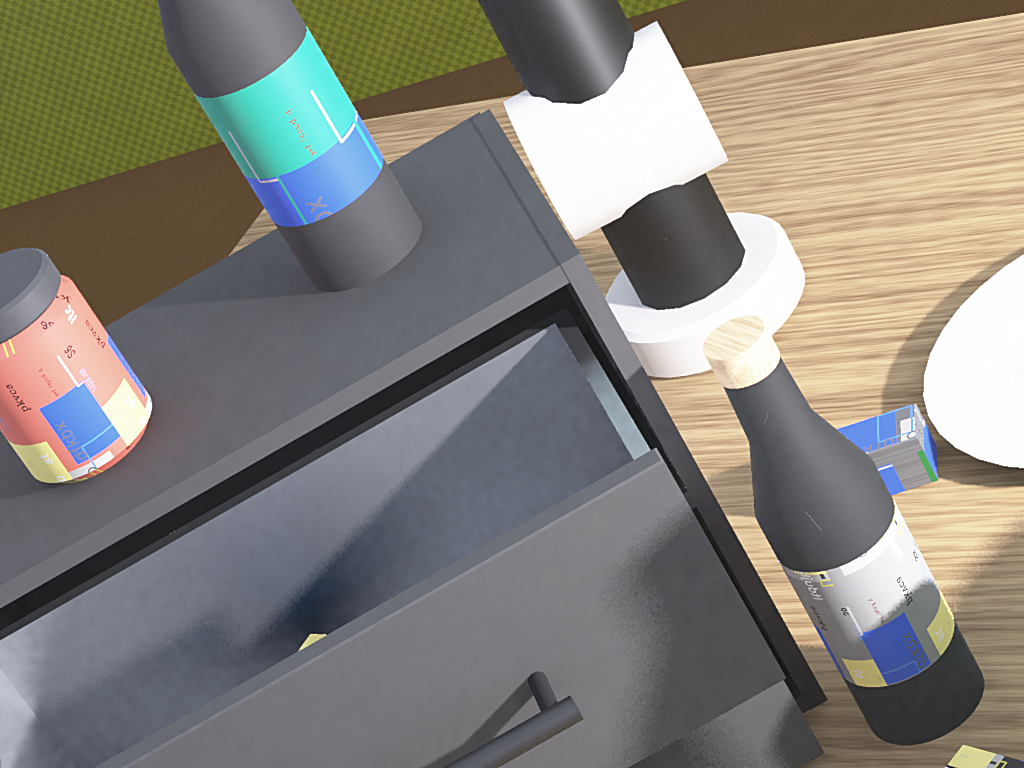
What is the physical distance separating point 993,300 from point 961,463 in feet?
0.395

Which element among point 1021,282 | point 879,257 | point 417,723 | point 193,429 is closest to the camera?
point 417,723

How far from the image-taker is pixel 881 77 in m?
1.865

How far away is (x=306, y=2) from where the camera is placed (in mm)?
4325

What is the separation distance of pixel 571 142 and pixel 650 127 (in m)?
0.046

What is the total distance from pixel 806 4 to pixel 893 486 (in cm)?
255.2

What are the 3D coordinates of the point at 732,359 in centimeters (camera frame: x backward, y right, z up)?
(-124.7, 9.7, 1.1)

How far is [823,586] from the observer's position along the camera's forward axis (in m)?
1.300

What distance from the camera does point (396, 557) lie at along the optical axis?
133.5 cm

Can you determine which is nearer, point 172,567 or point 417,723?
point 417,723

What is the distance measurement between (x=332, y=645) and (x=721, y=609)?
16.1 cm

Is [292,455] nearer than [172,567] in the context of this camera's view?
No

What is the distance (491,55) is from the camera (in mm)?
4309

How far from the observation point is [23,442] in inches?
51.09

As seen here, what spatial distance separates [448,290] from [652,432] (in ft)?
0.489

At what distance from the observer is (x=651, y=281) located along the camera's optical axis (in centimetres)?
168.1

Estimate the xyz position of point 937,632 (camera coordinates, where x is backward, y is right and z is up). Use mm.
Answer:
(-1327, 198, -116)

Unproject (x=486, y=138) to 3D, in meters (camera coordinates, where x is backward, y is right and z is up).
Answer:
(-1.394, -0.012, 0.120)

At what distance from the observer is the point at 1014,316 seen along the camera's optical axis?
156.9cm

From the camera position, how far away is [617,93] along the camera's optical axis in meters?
1.615

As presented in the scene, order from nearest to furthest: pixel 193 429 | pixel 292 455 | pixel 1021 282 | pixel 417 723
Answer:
pixel 417 723, pixel 193 429, pixel 292 455, pixel 1021 282

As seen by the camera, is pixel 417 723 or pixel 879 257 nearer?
pixel 417 723

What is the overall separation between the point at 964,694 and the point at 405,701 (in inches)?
12.66
